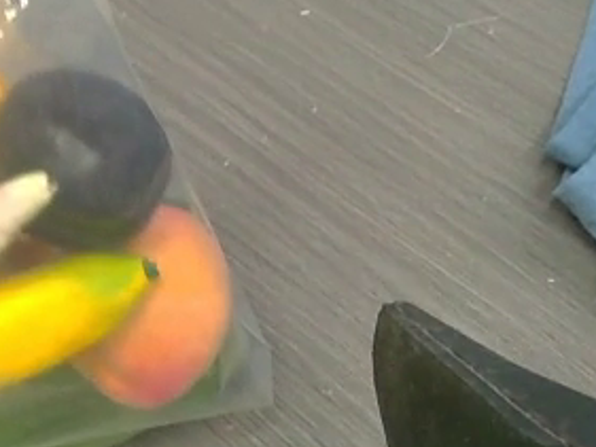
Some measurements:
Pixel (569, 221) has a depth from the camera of 45.7 centimetres.
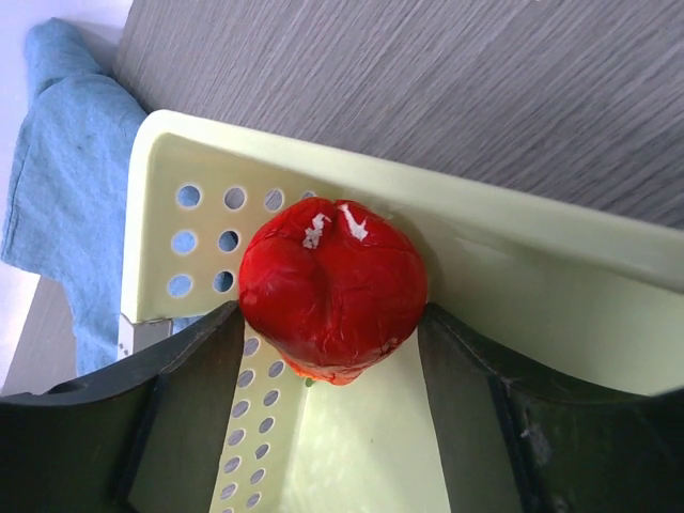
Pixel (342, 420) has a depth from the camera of 18.2 centimetres.
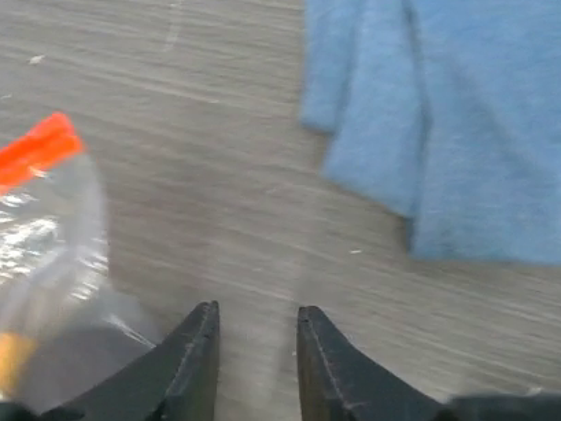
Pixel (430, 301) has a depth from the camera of 25.7 centimetres.
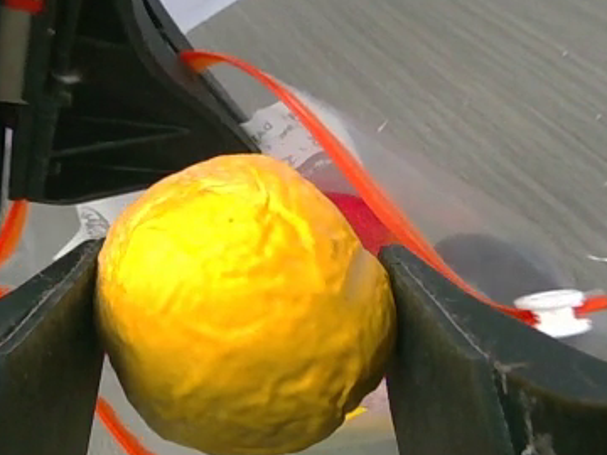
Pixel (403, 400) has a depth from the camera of 12.9 centimetres.
